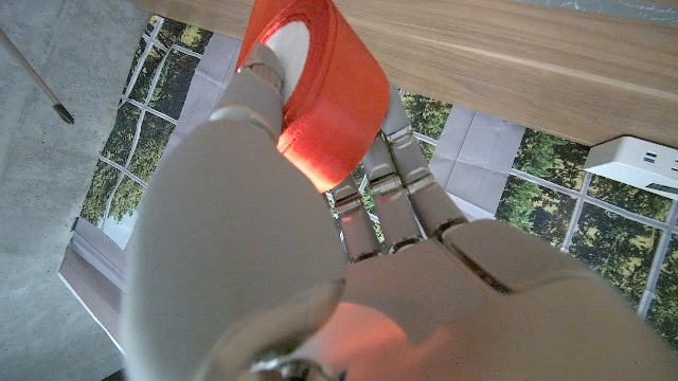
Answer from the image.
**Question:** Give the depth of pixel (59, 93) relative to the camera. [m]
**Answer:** Looks like 0.712m.

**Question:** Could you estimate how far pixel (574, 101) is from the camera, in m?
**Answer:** The camera is 0.368m from pixel (574, 101).

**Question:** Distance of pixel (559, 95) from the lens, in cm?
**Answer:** Estimated at 37.1cm.

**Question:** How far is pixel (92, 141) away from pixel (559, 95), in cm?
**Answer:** Just about 127.0cm.

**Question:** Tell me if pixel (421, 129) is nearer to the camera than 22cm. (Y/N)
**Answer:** N

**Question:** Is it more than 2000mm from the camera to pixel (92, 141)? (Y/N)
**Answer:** N

